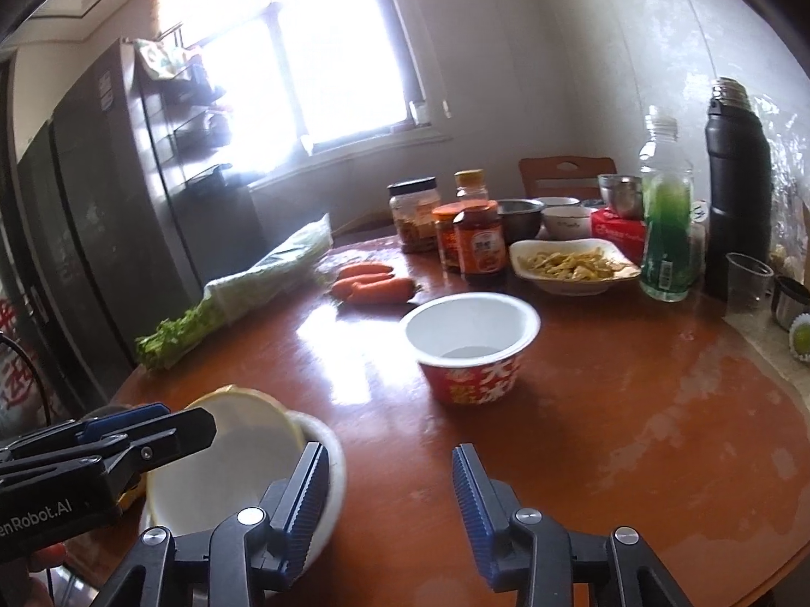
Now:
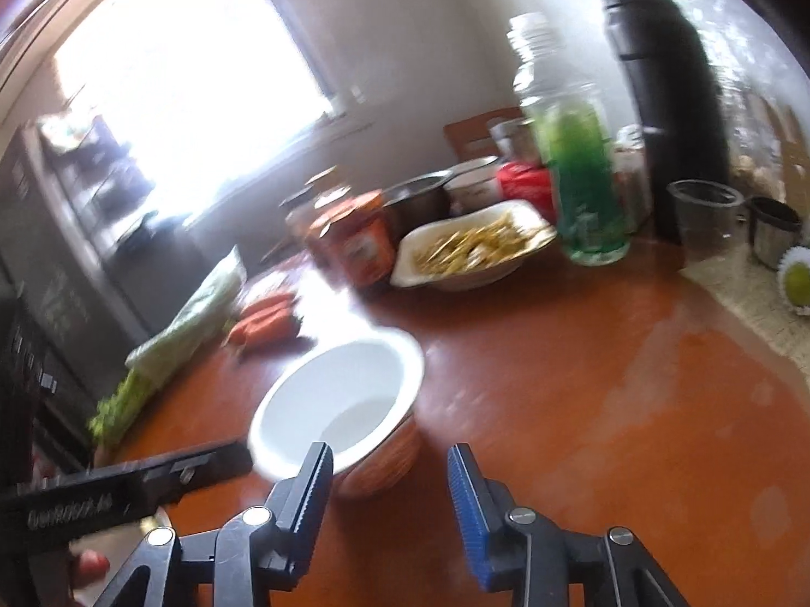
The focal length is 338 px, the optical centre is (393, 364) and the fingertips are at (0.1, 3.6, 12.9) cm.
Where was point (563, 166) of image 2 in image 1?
[656, 222]
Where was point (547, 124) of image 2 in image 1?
[651, 189]
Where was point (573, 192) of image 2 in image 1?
[662, 243]
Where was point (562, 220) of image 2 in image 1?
[646, 262]
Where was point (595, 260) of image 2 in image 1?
[663, 297]
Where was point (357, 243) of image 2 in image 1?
[486, 237]
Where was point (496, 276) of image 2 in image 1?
[591, 292]
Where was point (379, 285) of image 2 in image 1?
[489, 276]
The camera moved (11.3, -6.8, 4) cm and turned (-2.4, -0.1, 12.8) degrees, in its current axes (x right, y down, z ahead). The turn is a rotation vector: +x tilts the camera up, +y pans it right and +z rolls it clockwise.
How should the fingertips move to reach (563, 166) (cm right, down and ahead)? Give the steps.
In image 1: (656, 222)
Lens distortion: too large to triangulate
Depth ≈ 21.6 cm
Right of the camera ≈ 13.9 cm
Down from the camera ≈ -16.3 cm
From the fingertips = (right, down, depth) - fingertips = (13.9, -16.3, 21.6) - (0.1, 3.6, 12.9) = (13.8, -19.9, 8.7) cm
Between the fingers? no
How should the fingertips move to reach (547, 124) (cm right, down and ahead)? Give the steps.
In image 1: (651, 189)
Lens distortion: too large to triangulate
Depth ≈ 20.0 cm
Right of the camera ≈ 12.4 cm
Down from the camera ≈ -19.3 cm
From the fingertips = (right, down, depth) - fingertips = (12.4, -19.3, 20.0) - (0.1, 3.6, 12.9) = (12.3, -22.9, 7.1) cm
Between the fingers? no
